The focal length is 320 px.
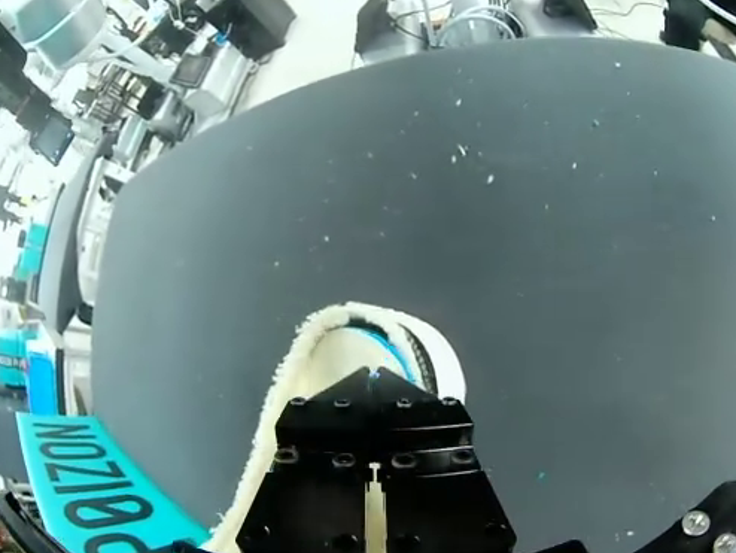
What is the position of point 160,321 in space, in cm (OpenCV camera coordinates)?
(-20.3, 4.6, 25.8)

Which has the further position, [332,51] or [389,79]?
[332,51]

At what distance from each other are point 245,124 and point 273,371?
22.7 cm

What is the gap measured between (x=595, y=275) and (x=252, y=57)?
7.401ft

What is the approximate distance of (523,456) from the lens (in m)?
0.119

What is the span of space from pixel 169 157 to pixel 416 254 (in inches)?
14.23

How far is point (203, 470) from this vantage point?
201 mm

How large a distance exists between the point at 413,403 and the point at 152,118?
7.539 ft

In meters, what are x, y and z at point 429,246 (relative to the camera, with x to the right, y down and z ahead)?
(0.032, -0.015, 0.161)

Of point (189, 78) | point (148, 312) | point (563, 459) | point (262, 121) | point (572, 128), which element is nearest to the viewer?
point (563, 459)

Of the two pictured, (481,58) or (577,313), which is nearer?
(577,313)

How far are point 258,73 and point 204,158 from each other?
1811 mm

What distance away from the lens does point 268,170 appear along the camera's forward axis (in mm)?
228

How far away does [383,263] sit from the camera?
170mm

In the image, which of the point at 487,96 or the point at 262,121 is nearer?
the point at 487,96

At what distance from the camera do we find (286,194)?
0.697ft

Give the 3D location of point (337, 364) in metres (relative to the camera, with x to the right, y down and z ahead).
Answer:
(-0.013, 0.037, 0.127)

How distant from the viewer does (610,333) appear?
114 mm

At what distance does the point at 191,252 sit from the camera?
0.827 feet

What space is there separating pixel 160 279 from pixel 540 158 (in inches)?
13.28

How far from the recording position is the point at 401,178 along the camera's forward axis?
0.176 metres

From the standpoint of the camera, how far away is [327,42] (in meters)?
1.382

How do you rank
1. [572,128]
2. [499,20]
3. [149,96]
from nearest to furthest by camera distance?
[572,128] → [499,20] → [149,96]
